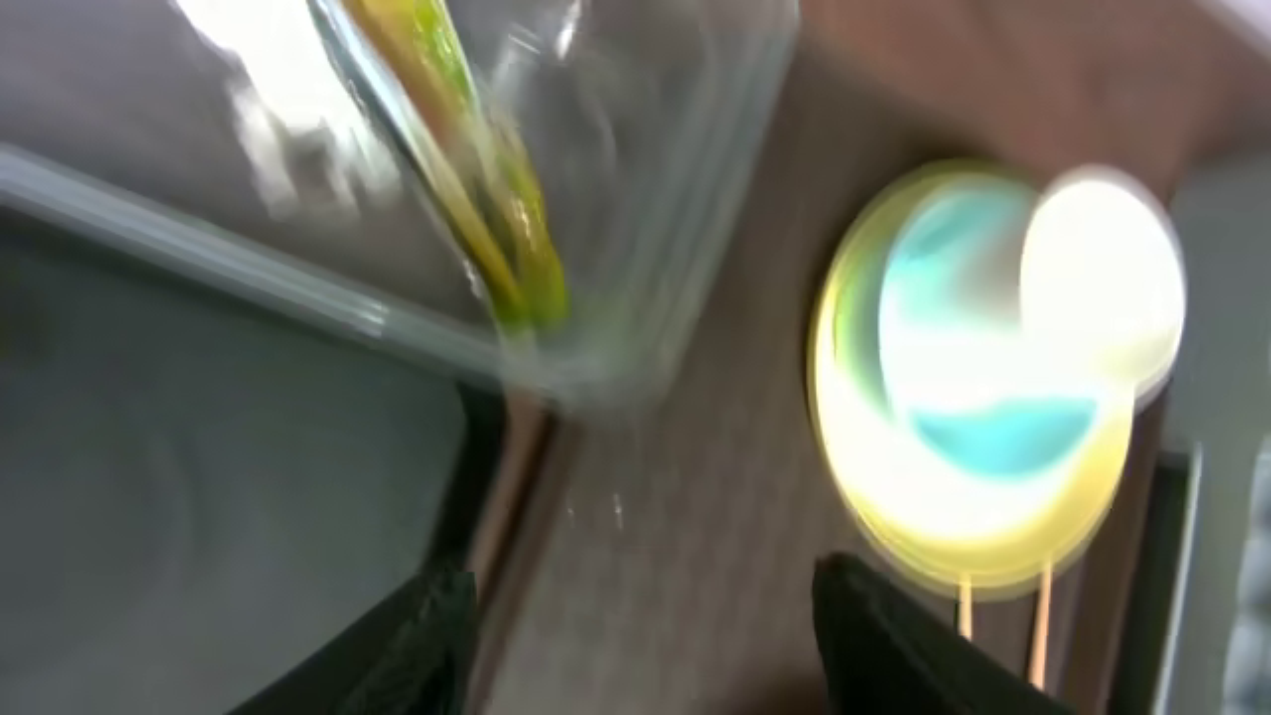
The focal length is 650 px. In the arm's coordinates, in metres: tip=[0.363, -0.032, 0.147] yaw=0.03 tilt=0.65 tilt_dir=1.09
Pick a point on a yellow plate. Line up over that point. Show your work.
Yellow plate: at (1043, 513)
Where the gripper would land: (493, 487)
Error right in the image ≈ 0.265 m
Error up in the image ≈ -0.018 m
Image right, in the arm's axes = (cos(yaw), sin(yaw)) = (cos(0.03), sin(0.03)) = (1.000, 0.030)
Image up, in the arm's axes = (-sin(yaw), cos(yaw)) = (-0.030, 1.000)
Move = error right · image right + error up · image up = 0.265 · (1.000, 0.030) + (-0.018) · (-0.030, 1.000) = (0.266, -0.010) m
Goal = tip + move = (0.363, -0.032) + (0.266, -0.010) = (0.629, -0.042) m
Distance to move = √(0.266² + (-0.010)²) = 0.266 m
Lined up before the move (within 0.02 m)? 0.266 ≥ 0.02, so no
